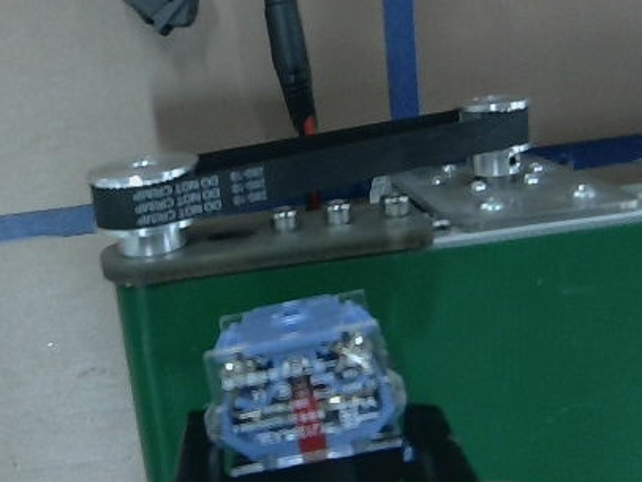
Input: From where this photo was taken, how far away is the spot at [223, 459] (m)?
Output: Approximately 0.142 m
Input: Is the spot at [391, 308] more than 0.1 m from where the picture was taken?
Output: Yes
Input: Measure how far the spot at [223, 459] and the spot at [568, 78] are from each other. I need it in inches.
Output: Approximately 7.0 in
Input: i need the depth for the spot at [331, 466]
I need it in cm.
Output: Approximately 13.8 cm
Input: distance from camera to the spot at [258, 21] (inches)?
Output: Approximately 9.0 in
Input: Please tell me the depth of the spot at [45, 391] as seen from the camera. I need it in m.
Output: Approximately 0.254 m
